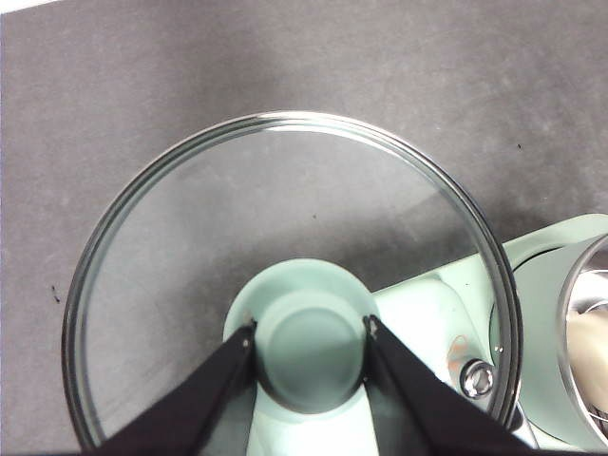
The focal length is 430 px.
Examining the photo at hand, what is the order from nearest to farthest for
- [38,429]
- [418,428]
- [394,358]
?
[418,428] → [394,358] → [38,429]

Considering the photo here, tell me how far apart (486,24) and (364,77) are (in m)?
0.15

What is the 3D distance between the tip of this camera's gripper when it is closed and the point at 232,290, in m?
0.27

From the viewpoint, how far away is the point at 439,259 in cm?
40.9

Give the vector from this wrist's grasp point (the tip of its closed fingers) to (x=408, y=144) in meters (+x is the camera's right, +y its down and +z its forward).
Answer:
(0.035, -0.061, 0.036)

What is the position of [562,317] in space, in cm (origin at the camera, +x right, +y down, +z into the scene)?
(15.0, 5.3, 25.9)

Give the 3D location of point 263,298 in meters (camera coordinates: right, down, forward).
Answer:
(-0.013, 0.019, 0.118)

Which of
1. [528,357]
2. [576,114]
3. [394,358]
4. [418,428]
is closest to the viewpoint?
[418,428]

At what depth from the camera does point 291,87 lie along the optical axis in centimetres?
43.3

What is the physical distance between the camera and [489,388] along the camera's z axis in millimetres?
251

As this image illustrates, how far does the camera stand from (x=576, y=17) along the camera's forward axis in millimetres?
483

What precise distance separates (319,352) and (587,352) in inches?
11.20

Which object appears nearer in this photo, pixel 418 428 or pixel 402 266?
pixel 418 428

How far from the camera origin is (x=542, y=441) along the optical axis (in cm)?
32.7

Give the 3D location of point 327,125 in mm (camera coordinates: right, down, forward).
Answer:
(6, -38, 159)

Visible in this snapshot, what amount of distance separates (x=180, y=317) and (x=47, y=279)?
0.384 ft

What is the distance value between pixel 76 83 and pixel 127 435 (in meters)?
0.43

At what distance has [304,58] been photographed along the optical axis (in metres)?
0.44

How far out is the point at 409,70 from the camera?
45.0cm

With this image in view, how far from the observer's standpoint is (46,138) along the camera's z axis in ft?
1.30

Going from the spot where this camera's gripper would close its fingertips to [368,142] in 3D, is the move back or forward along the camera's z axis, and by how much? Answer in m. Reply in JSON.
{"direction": "forward", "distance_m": 0.038}

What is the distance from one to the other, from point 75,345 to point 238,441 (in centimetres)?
7.5

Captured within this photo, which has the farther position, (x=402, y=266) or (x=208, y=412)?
(x=402, y=266)

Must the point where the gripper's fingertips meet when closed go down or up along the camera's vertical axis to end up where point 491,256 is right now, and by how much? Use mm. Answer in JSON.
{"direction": "up", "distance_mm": 19}

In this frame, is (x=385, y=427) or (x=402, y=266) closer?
(x=385, y=427)

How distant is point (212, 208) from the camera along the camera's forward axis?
398 millimetres

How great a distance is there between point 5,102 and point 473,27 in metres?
0.47
